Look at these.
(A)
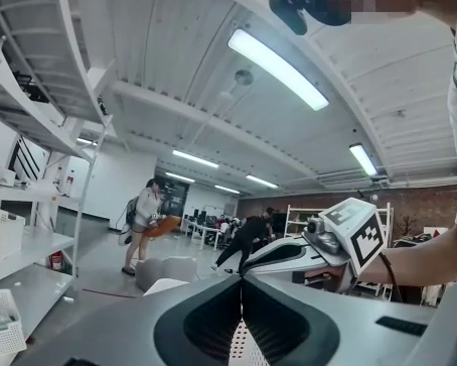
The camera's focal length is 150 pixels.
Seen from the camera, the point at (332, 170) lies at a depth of 12.3 ft.
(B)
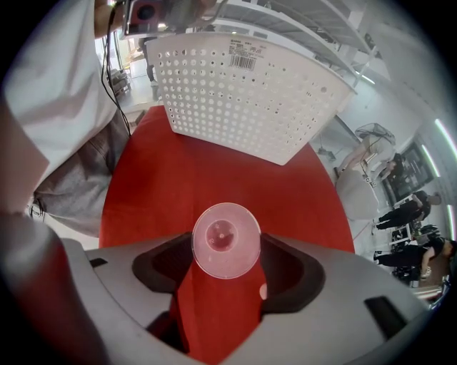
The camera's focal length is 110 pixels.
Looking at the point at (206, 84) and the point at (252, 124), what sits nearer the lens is the point at (206, 84).
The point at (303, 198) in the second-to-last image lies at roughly 15.9 ft from the camera.
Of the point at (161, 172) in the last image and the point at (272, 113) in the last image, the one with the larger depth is the point at (161, 172) in the last image.
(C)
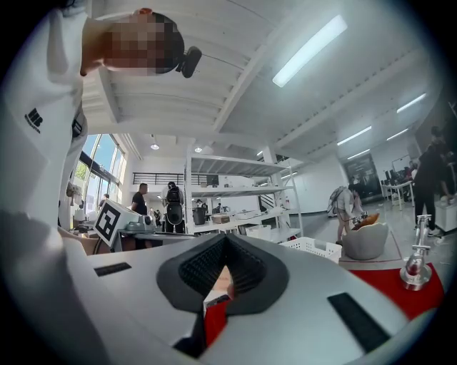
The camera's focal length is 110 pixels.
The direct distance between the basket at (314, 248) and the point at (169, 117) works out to 8.8 ft.
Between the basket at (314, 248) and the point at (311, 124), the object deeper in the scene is the point at (311, 124).
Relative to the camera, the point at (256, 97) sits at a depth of 5.3 ft.
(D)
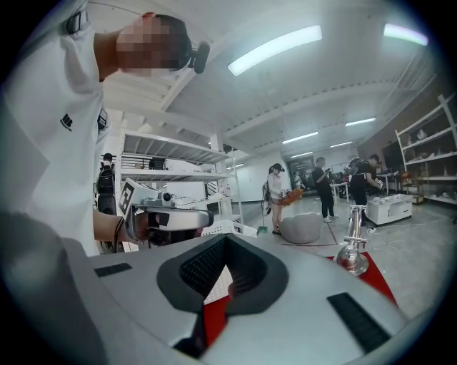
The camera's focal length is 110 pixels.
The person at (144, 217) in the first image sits 6.9 ft from the camera.
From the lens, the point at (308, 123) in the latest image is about 9.5 ft away.
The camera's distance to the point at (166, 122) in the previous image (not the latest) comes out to 6.0 ft.
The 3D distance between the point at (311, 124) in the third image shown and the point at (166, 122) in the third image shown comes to 10.8 ft.
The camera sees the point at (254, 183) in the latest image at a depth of 19.9 ft.
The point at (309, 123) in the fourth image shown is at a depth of 9.5 ft.
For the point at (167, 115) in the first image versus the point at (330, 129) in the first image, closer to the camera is the point at (330, 129) in the first image.
